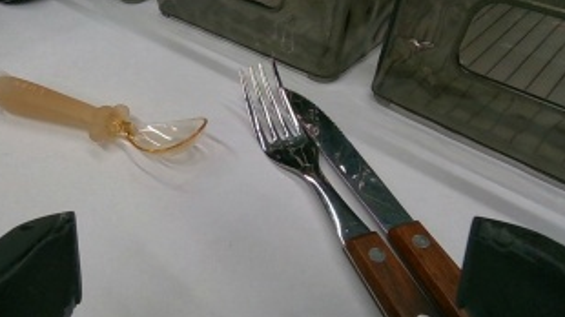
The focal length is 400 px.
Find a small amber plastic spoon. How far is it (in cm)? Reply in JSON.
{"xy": [17, 95], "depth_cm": 20.5}
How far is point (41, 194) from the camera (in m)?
0.175
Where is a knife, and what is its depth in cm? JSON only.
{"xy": [432, 266], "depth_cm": 13.3}
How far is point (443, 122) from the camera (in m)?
0.186
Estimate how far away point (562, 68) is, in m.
0.218
